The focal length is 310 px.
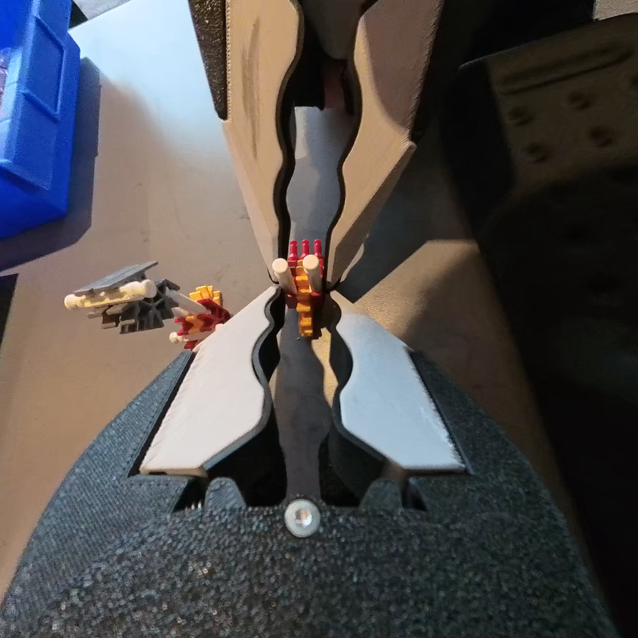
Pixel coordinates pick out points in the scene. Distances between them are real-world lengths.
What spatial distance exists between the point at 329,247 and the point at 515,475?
0.09m

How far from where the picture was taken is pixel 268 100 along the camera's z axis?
0.350ft

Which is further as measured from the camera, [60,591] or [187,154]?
[187,154]

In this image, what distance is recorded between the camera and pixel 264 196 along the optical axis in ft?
0.39

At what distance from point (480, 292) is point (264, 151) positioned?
0.364 ft

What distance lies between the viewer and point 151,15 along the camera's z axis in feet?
0.89

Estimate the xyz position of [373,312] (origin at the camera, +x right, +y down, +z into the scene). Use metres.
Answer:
(0.027, -0.003, 0.153)

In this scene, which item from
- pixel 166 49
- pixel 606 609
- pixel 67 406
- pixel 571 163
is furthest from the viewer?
pixel 166 49

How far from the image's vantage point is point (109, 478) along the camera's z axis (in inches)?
2.32

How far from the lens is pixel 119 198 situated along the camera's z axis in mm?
216

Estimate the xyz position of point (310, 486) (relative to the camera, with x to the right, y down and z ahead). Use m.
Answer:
(-0.004, 0.075, 0.137)

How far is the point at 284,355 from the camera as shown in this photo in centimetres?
15.7

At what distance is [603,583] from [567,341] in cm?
8.1

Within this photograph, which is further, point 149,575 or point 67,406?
point 67,406

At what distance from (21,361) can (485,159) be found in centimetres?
29.3

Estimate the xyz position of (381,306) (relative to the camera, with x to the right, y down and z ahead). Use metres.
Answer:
(0.031, -0.006, 0.153)

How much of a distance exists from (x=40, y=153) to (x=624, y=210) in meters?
0.31

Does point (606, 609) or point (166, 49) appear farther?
point (166, 49)

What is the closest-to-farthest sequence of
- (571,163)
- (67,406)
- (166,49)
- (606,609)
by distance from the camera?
(606,609)
(571,163)
(67,406)
(166,49)

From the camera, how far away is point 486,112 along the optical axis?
0.483ft

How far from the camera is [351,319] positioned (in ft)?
0.36

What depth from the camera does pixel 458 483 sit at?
0.200 feet

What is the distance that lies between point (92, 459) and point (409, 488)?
0.07 meters
